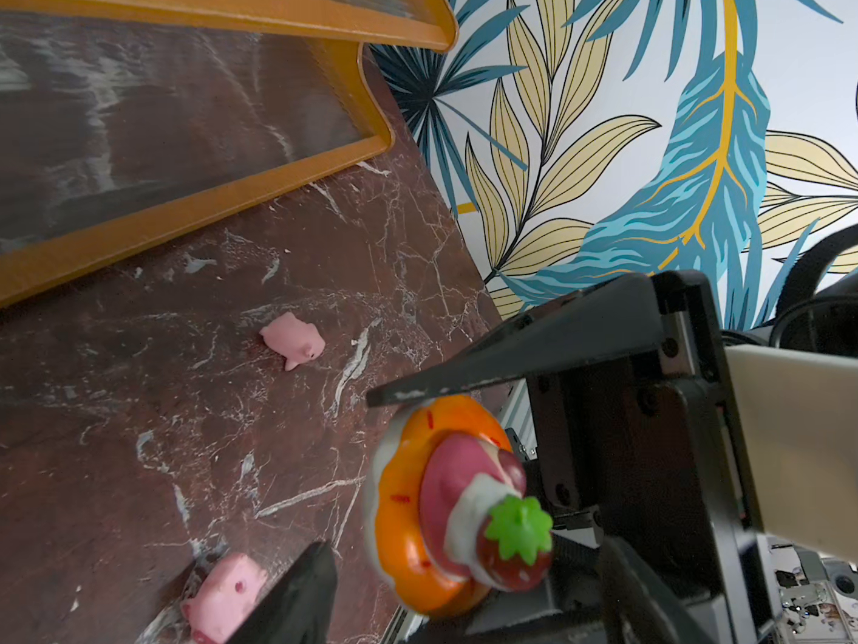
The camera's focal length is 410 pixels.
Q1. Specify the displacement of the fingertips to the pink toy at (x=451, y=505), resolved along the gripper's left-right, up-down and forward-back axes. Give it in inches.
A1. To get to the pink toy at (x=451, y=505): 0.1 in to the left, 0.5 in up and 0.1 in forward.

